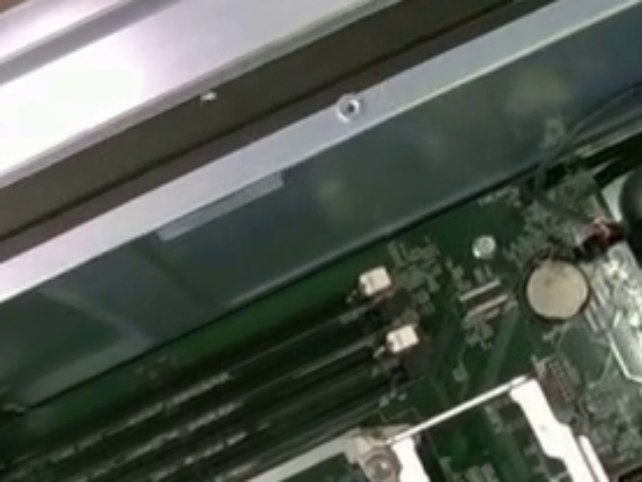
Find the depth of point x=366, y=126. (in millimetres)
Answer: roughly 169 millimeters
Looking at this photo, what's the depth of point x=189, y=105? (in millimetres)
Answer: roughly 169 millimeters
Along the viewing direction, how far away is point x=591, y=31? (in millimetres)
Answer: roughly 177 millimeters
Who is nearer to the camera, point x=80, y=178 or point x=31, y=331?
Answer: point x=80, y=178
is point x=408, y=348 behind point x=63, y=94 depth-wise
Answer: no
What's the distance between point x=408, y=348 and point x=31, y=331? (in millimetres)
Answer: roughly 116 millimeters
